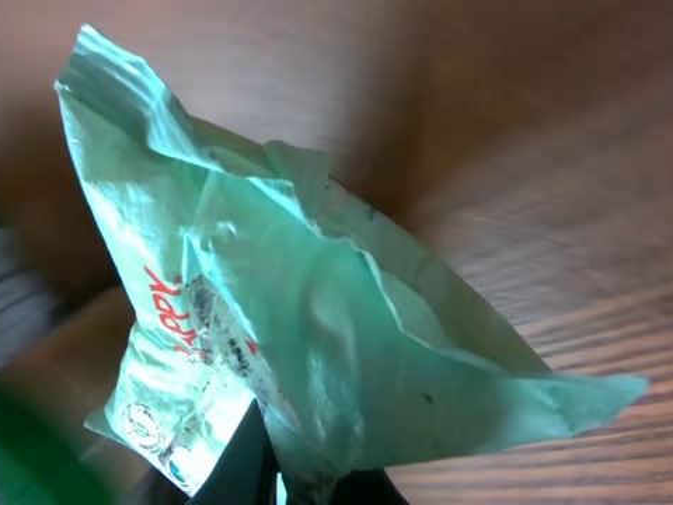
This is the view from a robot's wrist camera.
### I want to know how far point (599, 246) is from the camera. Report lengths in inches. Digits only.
3.8

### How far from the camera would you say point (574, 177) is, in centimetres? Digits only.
9.2

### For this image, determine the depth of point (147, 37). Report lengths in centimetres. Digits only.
11.4

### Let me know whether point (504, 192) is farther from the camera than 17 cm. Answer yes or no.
no

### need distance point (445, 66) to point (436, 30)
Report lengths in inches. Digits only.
0.3

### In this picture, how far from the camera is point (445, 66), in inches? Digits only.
3.6

